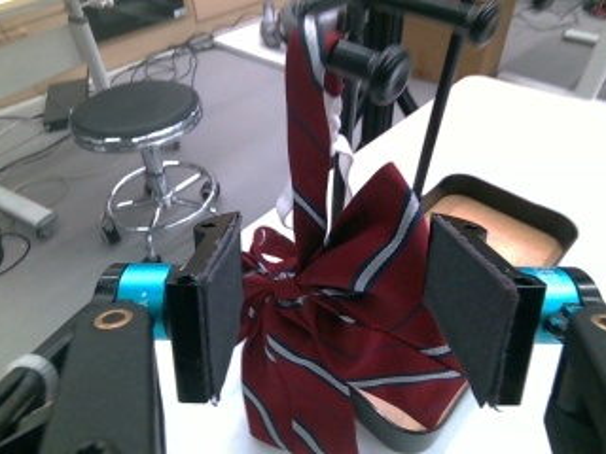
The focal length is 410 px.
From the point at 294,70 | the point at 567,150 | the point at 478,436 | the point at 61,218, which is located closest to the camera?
the point at 294,70

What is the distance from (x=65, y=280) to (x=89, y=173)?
1.777 feet

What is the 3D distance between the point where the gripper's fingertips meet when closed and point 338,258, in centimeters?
3.1

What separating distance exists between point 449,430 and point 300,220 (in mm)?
152

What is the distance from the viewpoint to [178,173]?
4.319 ft

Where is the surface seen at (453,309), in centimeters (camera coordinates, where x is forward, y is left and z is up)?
(9.3, -3.4, -1.9)

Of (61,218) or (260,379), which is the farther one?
(61,218)

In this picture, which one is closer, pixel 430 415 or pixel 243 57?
pixel 430 415

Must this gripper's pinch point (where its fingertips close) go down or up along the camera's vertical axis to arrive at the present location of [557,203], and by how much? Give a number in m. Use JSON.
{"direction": "up", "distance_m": 0.027}

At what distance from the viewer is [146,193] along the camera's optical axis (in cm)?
129.6

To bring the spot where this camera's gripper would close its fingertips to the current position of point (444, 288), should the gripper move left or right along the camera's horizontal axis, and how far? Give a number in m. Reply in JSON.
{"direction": "right", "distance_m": 0.025}

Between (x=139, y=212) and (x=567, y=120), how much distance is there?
1.147m

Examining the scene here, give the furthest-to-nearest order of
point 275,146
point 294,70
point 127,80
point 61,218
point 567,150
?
point 127,80
point 275,146
point 61,218
point 567,150
point 294,70

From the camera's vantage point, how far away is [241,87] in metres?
2.021

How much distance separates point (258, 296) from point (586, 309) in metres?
0.124

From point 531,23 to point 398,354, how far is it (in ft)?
9.986

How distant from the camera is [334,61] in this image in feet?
0.351

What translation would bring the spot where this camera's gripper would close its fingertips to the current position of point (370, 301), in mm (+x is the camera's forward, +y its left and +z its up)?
(31, -15, -20)

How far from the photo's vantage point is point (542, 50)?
220.6 cm

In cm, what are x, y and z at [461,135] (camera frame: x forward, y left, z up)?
(44.3, -17.0, 9.9)

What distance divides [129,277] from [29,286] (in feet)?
4.246

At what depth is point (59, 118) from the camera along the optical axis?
173.5 centimetres

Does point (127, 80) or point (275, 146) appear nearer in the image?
point (275, 146)

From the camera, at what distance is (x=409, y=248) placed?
0.380 ft

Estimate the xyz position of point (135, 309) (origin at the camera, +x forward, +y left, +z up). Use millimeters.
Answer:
(69, 28, -14)

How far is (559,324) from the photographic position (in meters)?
0.075

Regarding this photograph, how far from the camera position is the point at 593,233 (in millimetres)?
324
